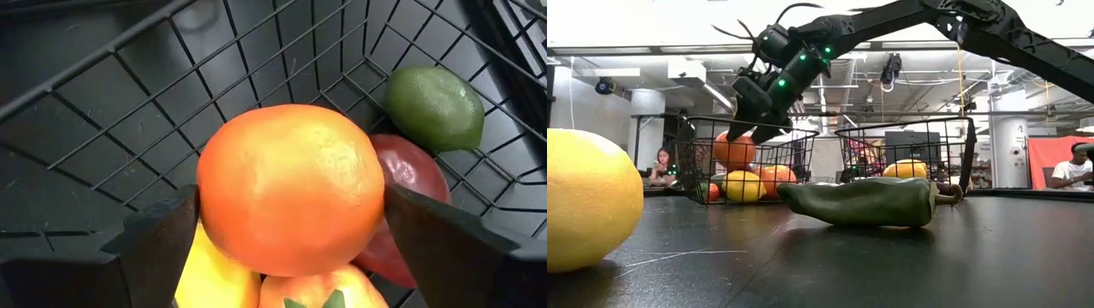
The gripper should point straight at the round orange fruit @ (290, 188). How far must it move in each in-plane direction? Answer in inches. 0.2 inches left; 0.7 inches up
